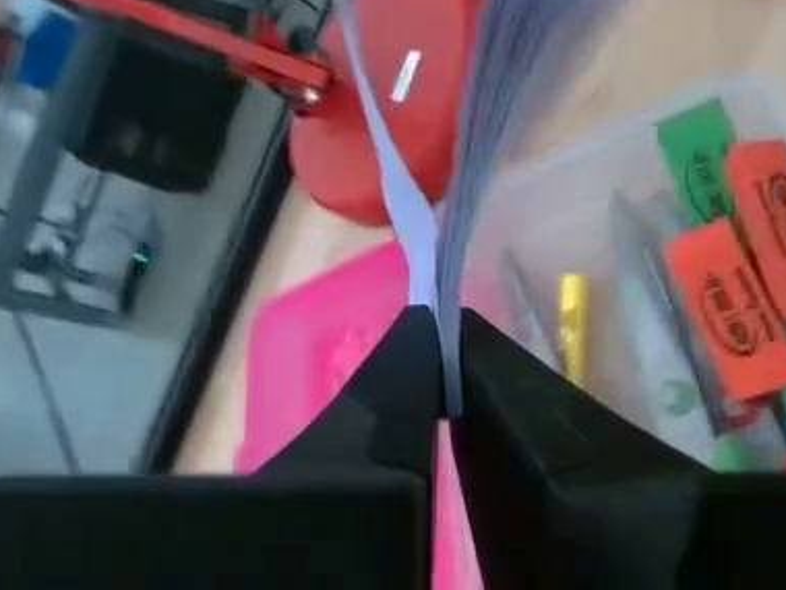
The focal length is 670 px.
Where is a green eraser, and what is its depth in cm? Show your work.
Pixel: (696, 135)
Edges: (687, 111), (724, 216)
Apparent span = √((724 − 687)² + (216 − 111)²) = 111 px
True span ≈ 3.6 cm
Depth = focal length × true span / apparent span = 670 × 3.6 / 111 = 21.7 cm
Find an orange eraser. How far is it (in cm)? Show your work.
Pixel: (737, 321)
Edges: (691, 233), (771, 392)
Apparent span = √((771 − 691)² + (392 − 233)²) = 178 px
True span ≈ 4.8 cm
Depth = focal length × true span / apparent span = 670 × 4.8 / 178 = 18.1 cm
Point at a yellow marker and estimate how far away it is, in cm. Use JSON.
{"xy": [571, 280], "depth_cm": 24.4}
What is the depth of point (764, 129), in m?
0.192
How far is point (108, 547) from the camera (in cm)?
3.6
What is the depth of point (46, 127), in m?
2.367
